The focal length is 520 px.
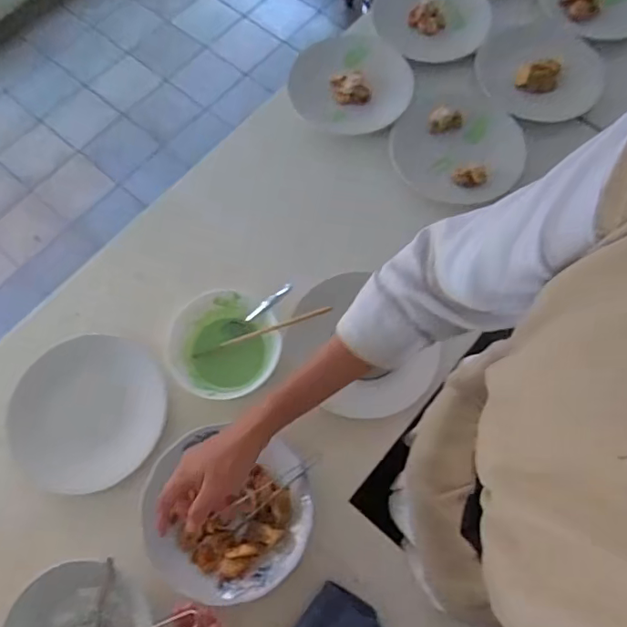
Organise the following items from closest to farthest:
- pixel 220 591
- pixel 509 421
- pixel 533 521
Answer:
pixel 533 521, pixel 509 421, pixel 220 591

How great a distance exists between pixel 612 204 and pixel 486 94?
635 millimetres

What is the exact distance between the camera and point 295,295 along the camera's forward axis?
2.179 feet

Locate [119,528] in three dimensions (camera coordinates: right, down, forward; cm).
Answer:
(-22.8, 25.3, 60.1)

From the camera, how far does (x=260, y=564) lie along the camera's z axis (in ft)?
1.92

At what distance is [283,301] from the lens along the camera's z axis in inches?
26.05

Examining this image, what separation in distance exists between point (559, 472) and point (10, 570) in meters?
0.62

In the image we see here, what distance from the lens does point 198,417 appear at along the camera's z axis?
72.8 cm

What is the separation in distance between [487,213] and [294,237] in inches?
18.97

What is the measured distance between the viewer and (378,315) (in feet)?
1.42

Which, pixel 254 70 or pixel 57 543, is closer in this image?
pixel 57 543

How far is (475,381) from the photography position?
464 mm

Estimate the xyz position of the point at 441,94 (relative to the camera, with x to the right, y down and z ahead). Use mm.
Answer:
(201, -344, 821)

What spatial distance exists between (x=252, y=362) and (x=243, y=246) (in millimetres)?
221

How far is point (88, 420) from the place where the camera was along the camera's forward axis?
0.67 meters

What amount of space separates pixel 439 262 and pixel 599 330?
161mm

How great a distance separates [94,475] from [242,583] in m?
0.24

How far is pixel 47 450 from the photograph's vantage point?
640 mm

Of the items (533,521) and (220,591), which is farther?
(220,591)

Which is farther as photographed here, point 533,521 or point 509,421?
point 509,421

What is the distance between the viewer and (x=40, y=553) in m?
0.59

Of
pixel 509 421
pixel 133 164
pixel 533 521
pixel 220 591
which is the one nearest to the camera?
pixel 533 521

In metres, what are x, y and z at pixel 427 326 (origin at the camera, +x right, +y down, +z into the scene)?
(0.098, 0.011, 0.442)
